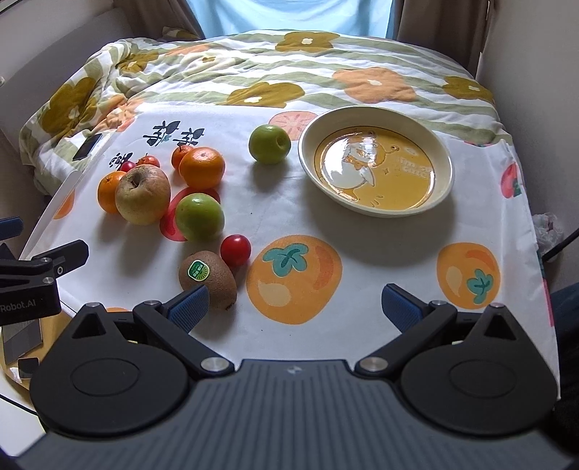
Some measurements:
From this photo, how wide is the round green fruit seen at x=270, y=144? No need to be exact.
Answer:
2 inches.
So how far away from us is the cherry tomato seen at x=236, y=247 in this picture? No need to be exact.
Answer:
10 inches.
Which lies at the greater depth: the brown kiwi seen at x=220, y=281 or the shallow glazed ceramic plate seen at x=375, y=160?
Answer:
The shallow glazed ceramic plate.
